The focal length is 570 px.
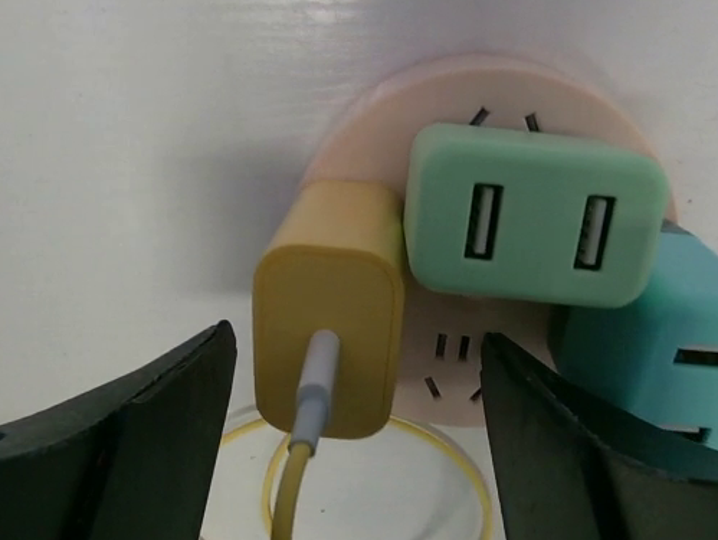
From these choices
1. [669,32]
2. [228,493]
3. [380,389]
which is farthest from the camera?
[228,493]

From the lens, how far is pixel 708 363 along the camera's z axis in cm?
10.1

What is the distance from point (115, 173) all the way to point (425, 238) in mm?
110

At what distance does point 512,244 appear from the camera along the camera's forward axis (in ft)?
0.327

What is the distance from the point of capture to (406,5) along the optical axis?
14.5 centimetres

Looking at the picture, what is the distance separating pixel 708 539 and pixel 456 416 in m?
0.117

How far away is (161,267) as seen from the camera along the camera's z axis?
0.182 meters

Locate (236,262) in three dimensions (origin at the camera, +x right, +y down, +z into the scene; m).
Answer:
(-0.038, -0.002, 0.179)

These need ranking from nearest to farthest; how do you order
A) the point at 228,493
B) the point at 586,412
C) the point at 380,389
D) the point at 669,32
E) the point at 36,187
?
1. the point at 586,412
2. the point at 380,389
3. the point at 669,32
4. the point at 36,187
5. the point at 228,493

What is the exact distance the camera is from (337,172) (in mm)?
139

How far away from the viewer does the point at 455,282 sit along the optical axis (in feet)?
0.342

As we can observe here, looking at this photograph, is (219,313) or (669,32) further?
(219,313)

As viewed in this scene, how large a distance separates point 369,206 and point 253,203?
0.192 feet

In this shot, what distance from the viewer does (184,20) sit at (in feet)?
0.494

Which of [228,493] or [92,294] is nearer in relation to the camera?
[92,294]

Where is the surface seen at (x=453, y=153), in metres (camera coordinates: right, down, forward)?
(0.016, -0.020, 0.097)

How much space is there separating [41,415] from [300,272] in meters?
0.048

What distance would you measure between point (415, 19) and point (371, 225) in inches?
2.61

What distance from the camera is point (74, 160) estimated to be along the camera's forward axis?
6.65 inches

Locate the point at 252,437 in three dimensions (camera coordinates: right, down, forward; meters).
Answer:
(-0.039, 0.062, 0.208)

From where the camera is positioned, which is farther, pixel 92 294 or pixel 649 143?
pixel 92 294

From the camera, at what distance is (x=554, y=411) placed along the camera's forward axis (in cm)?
9.0

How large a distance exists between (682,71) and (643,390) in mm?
92
